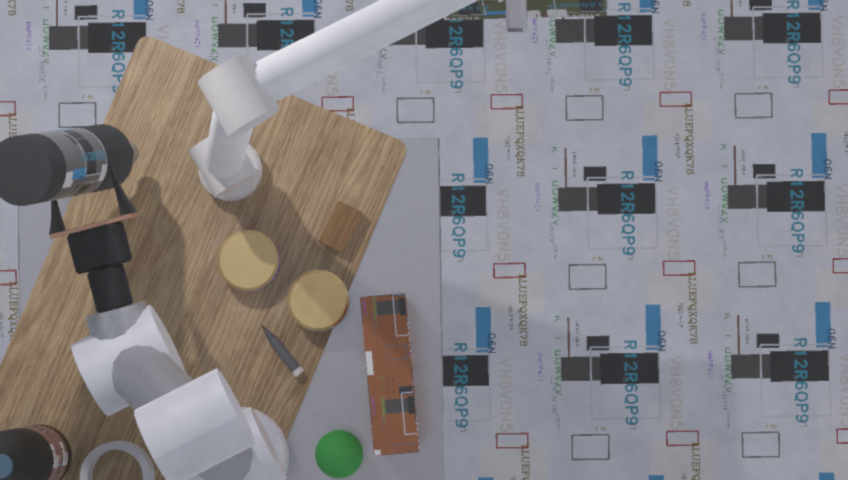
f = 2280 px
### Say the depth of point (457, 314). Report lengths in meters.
3.84 meters

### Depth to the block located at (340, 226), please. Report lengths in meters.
3.17 meters

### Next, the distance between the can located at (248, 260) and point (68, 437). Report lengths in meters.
0.35 meters

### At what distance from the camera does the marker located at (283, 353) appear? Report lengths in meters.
3.17 meters

